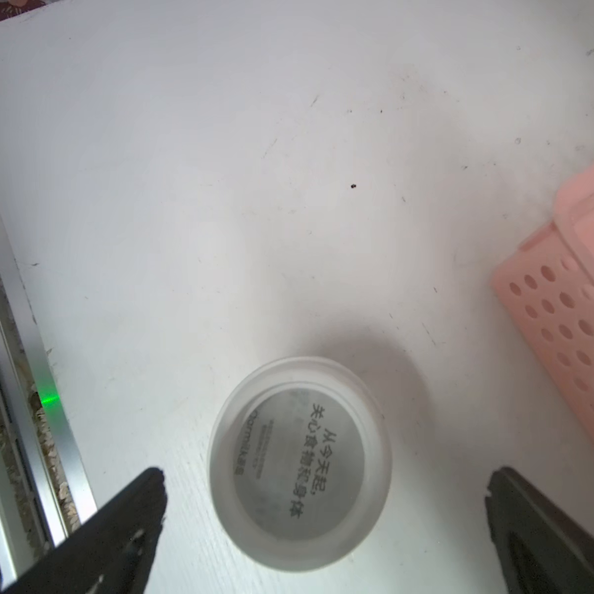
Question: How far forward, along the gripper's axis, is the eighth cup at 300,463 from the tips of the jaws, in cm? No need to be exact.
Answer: About 2 centimetres along the axis.

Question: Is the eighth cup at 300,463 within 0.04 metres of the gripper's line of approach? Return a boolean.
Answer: True

